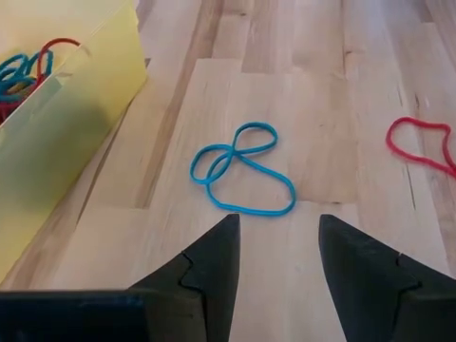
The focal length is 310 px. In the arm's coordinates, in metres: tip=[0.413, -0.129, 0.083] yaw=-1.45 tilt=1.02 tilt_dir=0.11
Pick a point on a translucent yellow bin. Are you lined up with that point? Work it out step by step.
Translucent yellow bin: pixel (8, 186)
Where the gripper would land if lowered straight down: (271, 290)
Offset right in the image ~ -0.141 m
Offset up in the image ~ 0.042 m
Image right, in the arm's axes = (cos(yaw), sin(yaw)) = (cos(-1.45), sin(-1.45)) = (0.121, -0.993)
Image up, in the arm's axes = (-sin(yaw), cos(yaw)) = (0.993, 0.121)
Move = offset right * image right + offset up * image up = -0.141 * (0.121, -0.993) + 0.042 * (0.993, 0.121) = (0.025, 0.145) m
Target = tip + move = (0.413, -0.129) + (0.025, 0.145) = (0.438, 0.016) m
Distance to move = sqrt(0.025**2 + 0.145**2) = 0.147 m
Lined up (within 0.02 m)? 0.147 >= 0.02, so no
